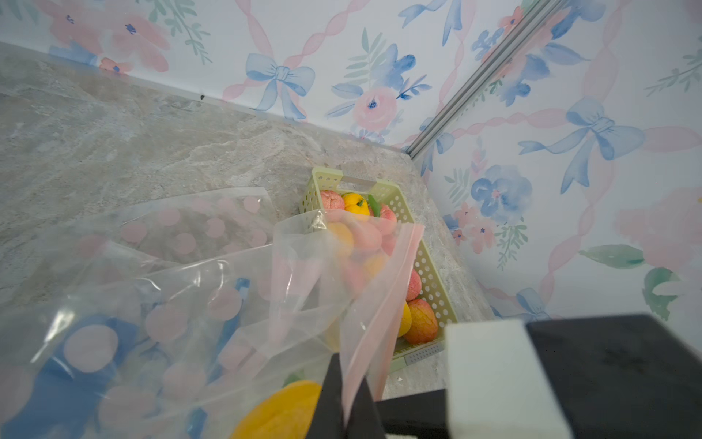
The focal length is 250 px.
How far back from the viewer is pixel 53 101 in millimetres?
319

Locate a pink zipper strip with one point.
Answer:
[379,304]

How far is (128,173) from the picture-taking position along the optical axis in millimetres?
323

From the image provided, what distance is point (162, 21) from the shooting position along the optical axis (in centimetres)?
38.0

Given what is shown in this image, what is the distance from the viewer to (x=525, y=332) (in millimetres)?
67

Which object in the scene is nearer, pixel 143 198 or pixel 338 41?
pixel 143 198

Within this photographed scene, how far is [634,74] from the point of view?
1.559ft

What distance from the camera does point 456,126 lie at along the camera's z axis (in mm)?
751

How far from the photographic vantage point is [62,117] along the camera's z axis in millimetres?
315

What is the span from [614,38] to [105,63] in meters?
0.938

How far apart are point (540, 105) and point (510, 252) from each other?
1.125 feet

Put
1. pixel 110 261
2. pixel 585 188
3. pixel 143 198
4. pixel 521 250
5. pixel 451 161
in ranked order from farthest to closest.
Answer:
1. pixel 451 161
2. pixel 521 250
3. pixel 585 188
4. pixel 143 198
5. pixel 110 261

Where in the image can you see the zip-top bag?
(170, 284)

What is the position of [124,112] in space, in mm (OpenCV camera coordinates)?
(-328, -154, 364)

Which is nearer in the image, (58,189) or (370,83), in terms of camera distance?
(58,189)

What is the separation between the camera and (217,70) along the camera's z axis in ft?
1.515

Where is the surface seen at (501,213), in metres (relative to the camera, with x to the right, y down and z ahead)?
(0.414, -0.022, 0.653)

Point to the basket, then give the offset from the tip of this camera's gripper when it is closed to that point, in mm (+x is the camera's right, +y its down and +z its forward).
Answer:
(432, 284), offset (155, 54, 348)

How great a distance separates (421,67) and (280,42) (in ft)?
1.151

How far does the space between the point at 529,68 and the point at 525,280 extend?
489 millimetres
